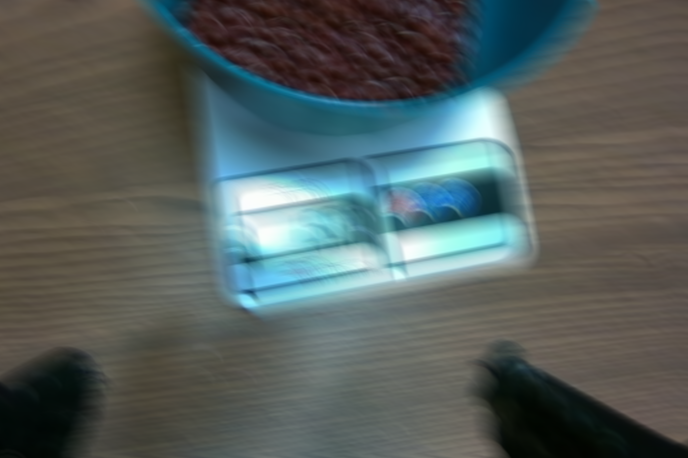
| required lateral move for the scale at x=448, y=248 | Right. |
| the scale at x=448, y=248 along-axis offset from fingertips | 10.9 centimeters. |
